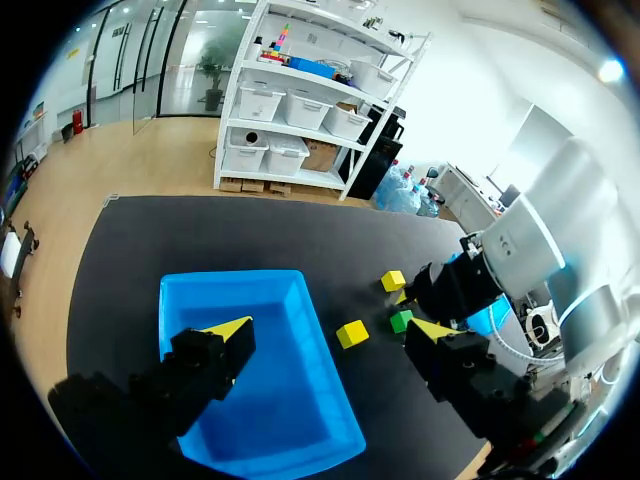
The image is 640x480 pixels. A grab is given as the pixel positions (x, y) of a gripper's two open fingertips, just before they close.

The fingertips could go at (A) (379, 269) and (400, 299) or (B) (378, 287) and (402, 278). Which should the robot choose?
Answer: B

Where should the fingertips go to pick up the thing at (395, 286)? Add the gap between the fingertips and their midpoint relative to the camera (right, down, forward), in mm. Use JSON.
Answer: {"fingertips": [[376, 273], [405, 293]], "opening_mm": 73, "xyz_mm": [121, 77, 394]}

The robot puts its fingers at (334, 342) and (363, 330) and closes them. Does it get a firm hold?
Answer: Yes

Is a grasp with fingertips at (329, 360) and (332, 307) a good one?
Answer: No

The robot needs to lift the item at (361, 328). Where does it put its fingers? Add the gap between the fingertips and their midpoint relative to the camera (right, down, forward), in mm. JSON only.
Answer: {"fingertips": [[342, 318], [359, 353]], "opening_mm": 60, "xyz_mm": [31, 135, 289]}

